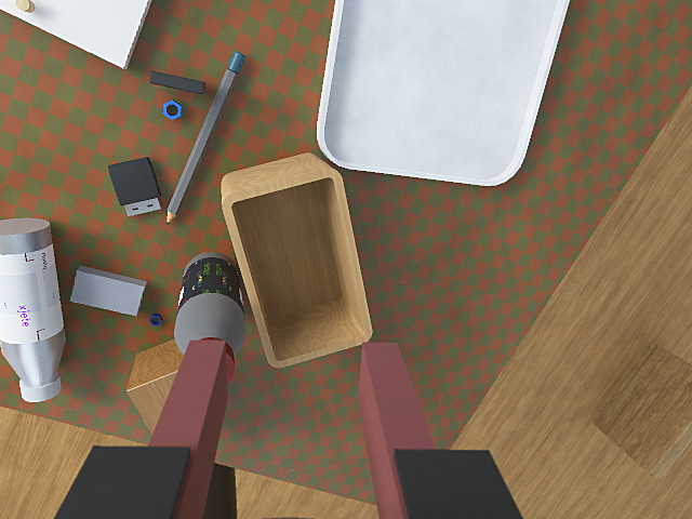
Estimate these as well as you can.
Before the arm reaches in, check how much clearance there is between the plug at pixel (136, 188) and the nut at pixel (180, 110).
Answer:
35 mm
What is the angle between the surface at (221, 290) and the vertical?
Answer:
0 deg
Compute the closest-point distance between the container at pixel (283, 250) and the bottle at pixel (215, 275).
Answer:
6 mm
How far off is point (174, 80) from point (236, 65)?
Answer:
61 mm
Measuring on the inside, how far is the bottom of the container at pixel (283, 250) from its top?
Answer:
74 mm
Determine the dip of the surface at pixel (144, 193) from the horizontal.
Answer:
1 deg
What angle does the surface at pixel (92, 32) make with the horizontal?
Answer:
0 deg
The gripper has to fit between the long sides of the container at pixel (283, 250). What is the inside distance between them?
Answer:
73 mm
